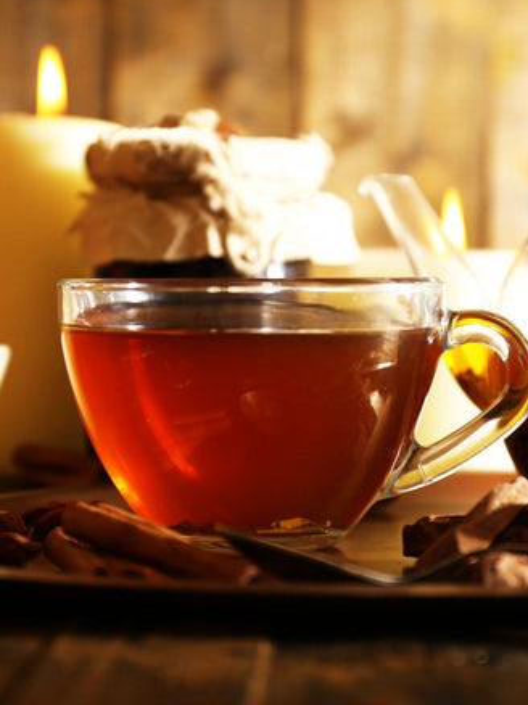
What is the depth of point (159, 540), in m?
0.492
